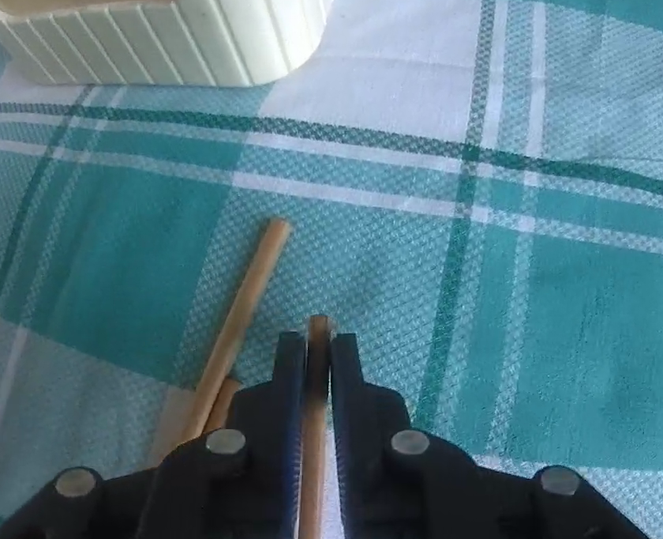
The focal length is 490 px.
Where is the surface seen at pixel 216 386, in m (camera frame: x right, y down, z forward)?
(-0.035, 0.036, 0.143)

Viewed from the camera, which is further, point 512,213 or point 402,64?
point 402,64

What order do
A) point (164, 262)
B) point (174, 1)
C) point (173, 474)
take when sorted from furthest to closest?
point (164, 262), point (174, 1), point (173, 474)

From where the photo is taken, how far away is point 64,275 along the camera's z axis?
16.5cm

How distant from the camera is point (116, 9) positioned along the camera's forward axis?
0.141m

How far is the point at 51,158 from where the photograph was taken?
7.20 inches

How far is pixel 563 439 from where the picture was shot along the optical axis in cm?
12.7

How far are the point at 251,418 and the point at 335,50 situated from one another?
0.147 m

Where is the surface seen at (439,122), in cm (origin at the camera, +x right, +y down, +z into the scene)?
(3.8, -5.1, 16.3)

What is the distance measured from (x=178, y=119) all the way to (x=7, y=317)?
10.7 centimetres

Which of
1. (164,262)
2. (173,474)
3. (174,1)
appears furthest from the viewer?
(164,262)

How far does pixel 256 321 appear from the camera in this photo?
0.151 meters

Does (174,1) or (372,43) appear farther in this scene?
(372,43)

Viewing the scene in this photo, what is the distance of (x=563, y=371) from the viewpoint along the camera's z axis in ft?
0.436

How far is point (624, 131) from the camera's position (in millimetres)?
151

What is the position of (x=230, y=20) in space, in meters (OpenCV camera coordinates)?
(-0.033, -0.082, 0.143)

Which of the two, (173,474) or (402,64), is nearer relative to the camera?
(173,474)

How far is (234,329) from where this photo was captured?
147mm

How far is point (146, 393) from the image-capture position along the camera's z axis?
0.148 metres

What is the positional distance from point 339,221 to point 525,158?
0.068 metres

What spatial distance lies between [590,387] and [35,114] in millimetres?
255

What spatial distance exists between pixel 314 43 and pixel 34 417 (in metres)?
0.180

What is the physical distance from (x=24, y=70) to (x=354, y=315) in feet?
0.641
